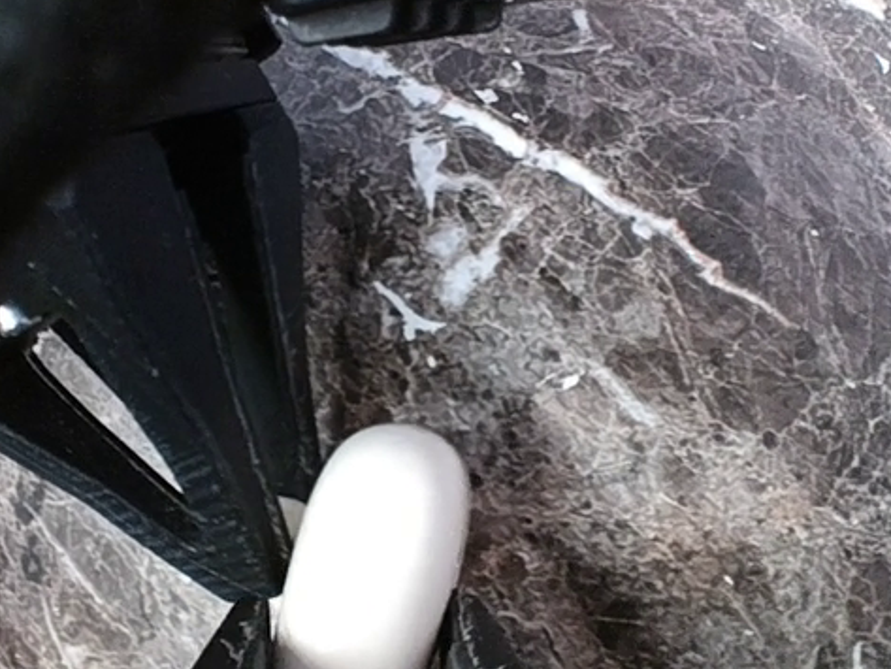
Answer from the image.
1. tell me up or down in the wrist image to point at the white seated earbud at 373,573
Up
